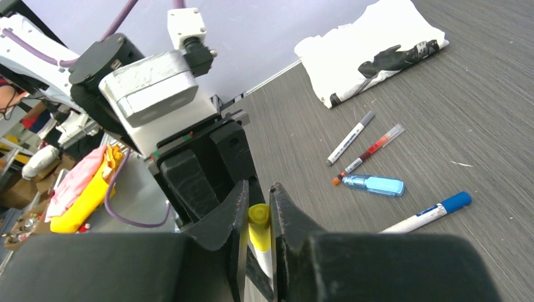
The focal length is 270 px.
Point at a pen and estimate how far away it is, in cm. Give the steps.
Pixel: (397, 129)
Edge pixels: (332, 182), (402, 126)
Apparent size = sqrt((402 - 332)^2 + (182 - 126)^2) = 90 px
True size: about 14.1 cm
Depth = focal length * true size / apparent size = 270 * 14.1 / 90 = 42.3 cm
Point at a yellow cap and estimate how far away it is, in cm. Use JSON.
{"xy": [260, 210], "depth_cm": 13.3}
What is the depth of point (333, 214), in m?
0.41
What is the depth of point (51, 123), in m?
1.37
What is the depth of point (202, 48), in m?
0.16
